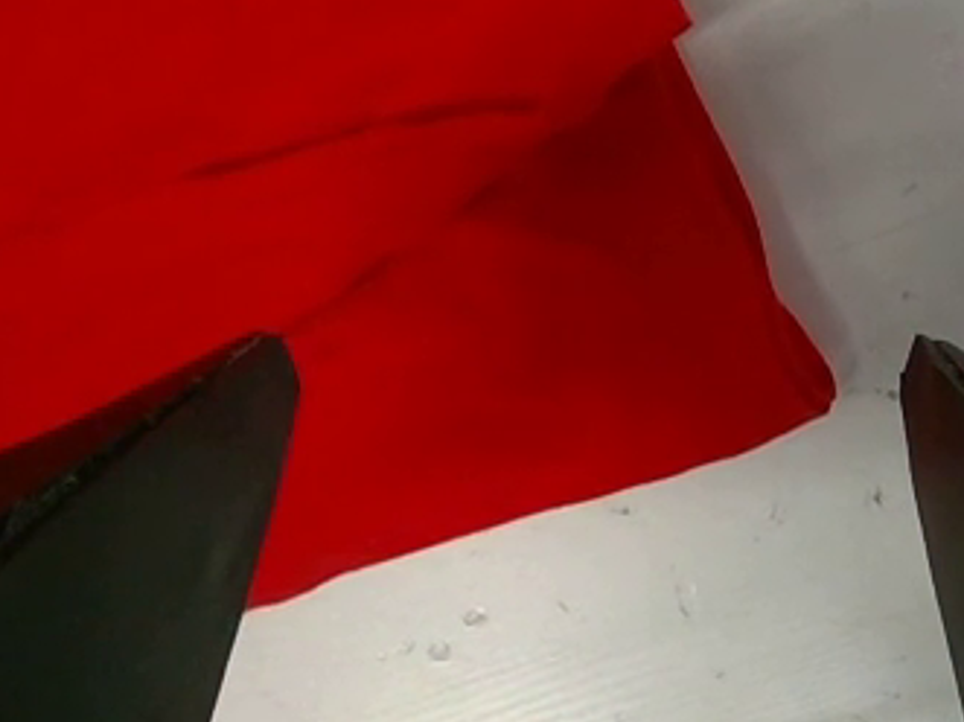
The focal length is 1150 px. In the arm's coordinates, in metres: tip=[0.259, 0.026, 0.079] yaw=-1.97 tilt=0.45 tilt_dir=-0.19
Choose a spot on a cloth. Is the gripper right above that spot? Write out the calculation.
Cloth: pixel (173, 16)
Spot straight below the gripper: (648, 167)
Gap right in the picture: about -0.087 m
Gap up in the picture: about 0.026 m
Picture right, in the arm's axes = (cos(yaw), sin(yaw)) = (cos(-1.97), sin(-1.97)) = (-0.389, -0.921)
Picture up, in the arm's axes = (-sin(yaw), cos(yaw)) = (0.921, -0.389)
Move = gap right * picture right + gap up * picture up = -0.087 * (-0.389, -0.921) + 0.026 * (0.921, -0.389) = (0.058, 0.070) m
New position = tip + move = (0.259, 0.026) + (0.058, 0.070) = (0.317, 0.096) m
Length of the move = sqrt(0.058^2 + 0.070^2) = 0.091 m
Lined up (within 0.02 m)? 0.091 >= 0.02, so no
